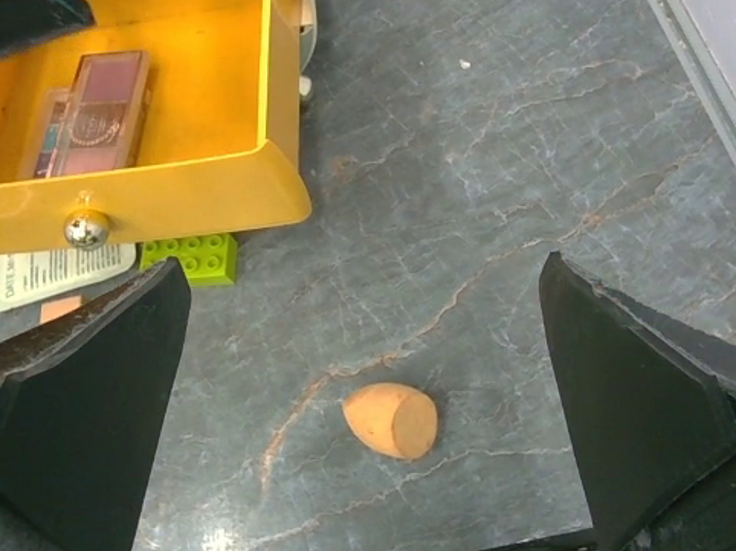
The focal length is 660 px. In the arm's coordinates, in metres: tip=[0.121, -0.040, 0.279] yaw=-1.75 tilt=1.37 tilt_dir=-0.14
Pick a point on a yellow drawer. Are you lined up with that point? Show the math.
Yellow drawer: pixel (199, 5)
Where the gripper would land if lowered straight down: (457, 438)
Gap right in the picture ≈ -0.146 m
Gap up in the picture ≈ 0.261 m
Picture right, in the arm's axes = (cos(yaw), sin(yaw)) = (cos(-1.75), sin(-1.75)) = (-0.178, -0.984)
Picture up, in the arm's axes = (-sin(yaw), cos(yaw)) = (0.984, -0.178)
Move = gap right × picture right + gap up × picture up = -0.146 × (-0.178, -0.984) + 0.261 × (0.984, -0.178) = (0.283, 0.097) m
Goal = tip + move = (0.121, -0.040) + (0.283, 0.097) = (0.404, 0.057) m
Distance to move = √(0.283² + 0.097²) = 0.299 m
Lined up (within 0.02 m)? 0.299 ≥ 0.02, so no
